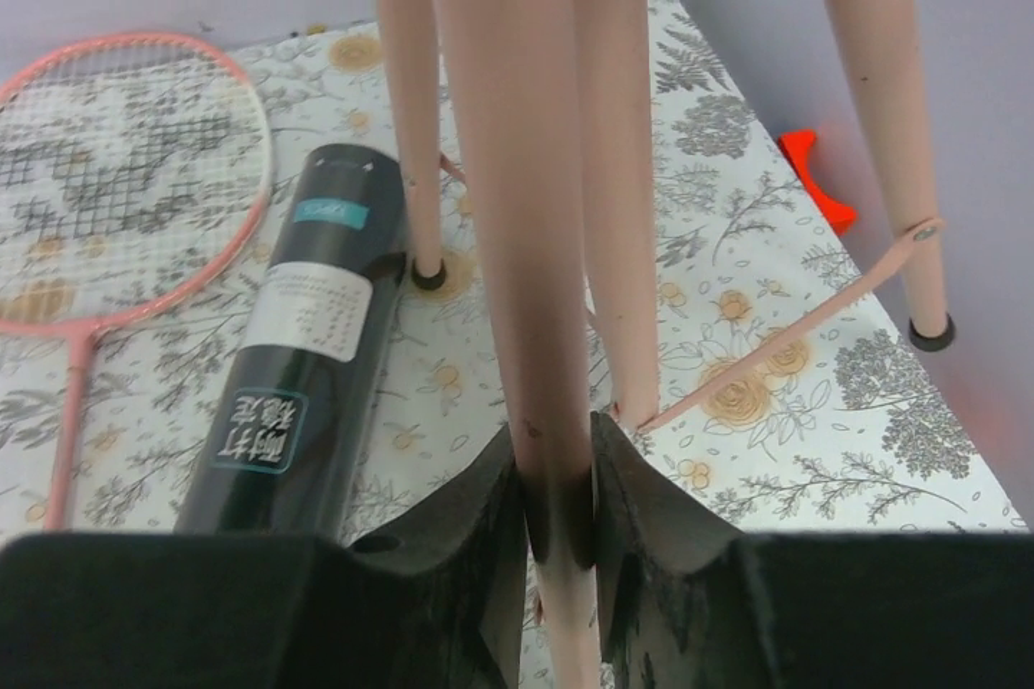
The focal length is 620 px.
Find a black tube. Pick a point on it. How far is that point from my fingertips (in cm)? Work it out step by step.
Where the fingertips would meet: at (559, 428), depth ≈ 14.9 cm
Black tube: at (289, 431), depth ≈ 25.8 cm
Ahead = object depth − fingertip depth = 25.8 − 14.9 = 10.9 cm
Right of the fingertips ≈ -11.3 cm
Down from the fingertips ≈ 1.5 cm
Distance = √(ahead² + right² + down²) = √(10.9² + (-11.3)² + 1.5²) = 15.8 cm
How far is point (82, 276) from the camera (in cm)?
35.5
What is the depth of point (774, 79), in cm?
44.7
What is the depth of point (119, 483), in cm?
30.6
